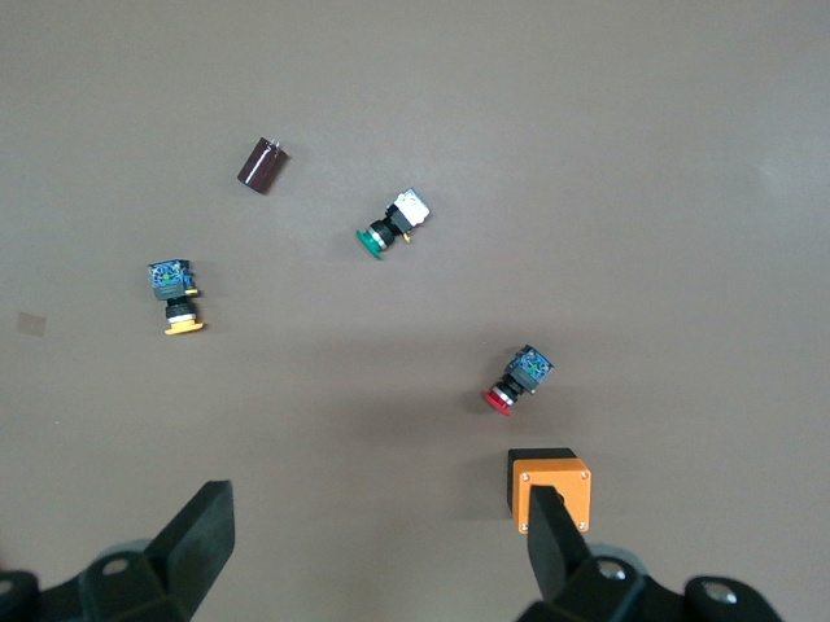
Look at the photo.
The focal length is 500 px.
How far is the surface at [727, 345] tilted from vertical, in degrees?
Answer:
90 degrees
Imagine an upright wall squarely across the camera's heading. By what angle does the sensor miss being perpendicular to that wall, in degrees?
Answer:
7 degrees
